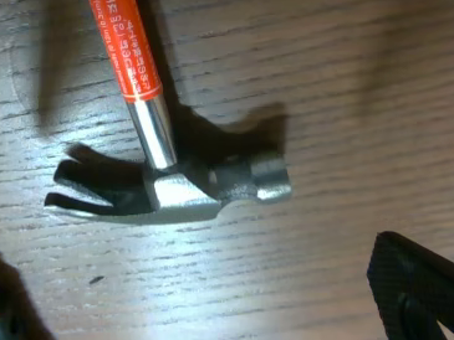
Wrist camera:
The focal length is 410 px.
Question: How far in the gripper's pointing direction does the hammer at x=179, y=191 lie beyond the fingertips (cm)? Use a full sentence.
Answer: To be level with the hammer at x=179, y=191, the gripper must still advance 1.7 cm.

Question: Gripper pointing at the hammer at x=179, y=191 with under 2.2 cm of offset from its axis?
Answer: Yes.

